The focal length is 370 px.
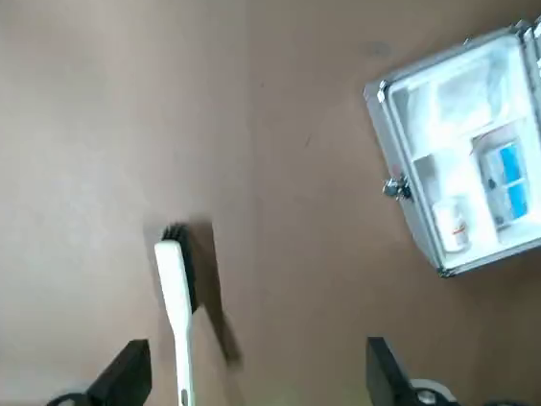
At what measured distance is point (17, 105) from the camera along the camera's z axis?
0.548 metres

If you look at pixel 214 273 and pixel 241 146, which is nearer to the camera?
pixel 241 146

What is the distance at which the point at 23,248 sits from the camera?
61.4cm

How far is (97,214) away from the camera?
0.587m

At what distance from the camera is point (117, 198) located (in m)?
0.577

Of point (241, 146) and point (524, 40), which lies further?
point (241, 146)

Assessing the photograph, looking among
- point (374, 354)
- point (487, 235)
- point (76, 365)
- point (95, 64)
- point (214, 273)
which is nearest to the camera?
point (374, 354)

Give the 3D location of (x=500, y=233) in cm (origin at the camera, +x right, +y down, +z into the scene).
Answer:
(28.4, 3.8, 44.6)

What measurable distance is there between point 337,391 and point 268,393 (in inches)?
4.88

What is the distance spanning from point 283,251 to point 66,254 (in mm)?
354

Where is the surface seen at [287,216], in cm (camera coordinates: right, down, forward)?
(2.6, 2.1, 56.5)

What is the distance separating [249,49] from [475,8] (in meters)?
0.294

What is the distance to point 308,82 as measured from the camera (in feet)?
1.670

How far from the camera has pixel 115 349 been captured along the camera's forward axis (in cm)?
65.7

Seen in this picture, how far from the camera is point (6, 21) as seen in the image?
0.518 m

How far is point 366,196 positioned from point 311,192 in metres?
0.083

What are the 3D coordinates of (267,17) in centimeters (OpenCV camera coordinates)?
(-0.4, -24.3, 49.1)

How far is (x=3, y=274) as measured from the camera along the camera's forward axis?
0.630 metres

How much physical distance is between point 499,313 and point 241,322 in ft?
1.390

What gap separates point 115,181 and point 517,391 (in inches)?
29.86

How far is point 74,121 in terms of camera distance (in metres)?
0.549

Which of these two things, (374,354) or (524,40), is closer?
(374,354)

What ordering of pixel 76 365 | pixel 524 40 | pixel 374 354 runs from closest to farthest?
pixel 374 354, pixel 524 40, pixel 76 365
